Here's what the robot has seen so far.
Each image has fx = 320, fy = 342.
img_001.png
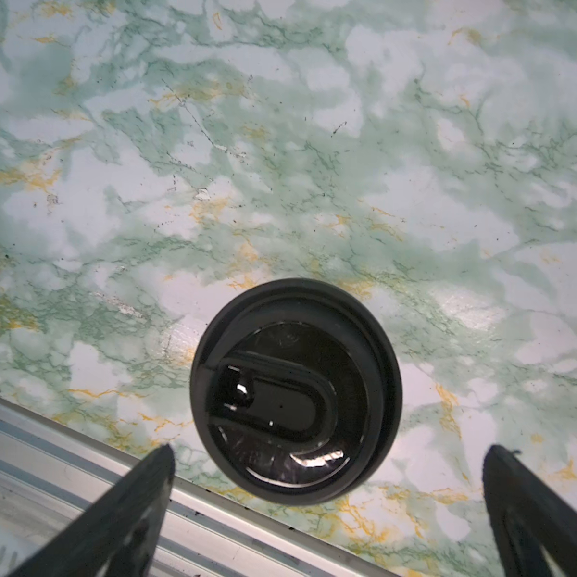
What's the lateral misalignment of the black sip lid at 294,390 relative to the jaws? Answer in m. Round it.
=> Roughly 0.01 meters left for the black sip lid at 294,390.
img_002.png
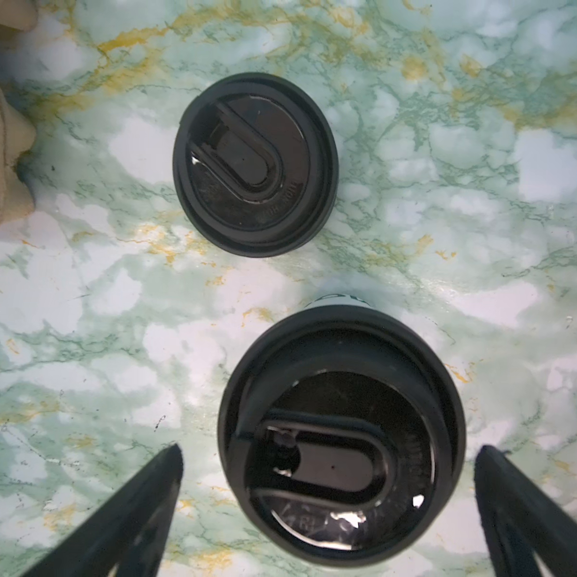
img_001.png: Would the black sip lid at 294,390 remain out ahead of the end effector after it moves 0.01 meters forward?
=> yes
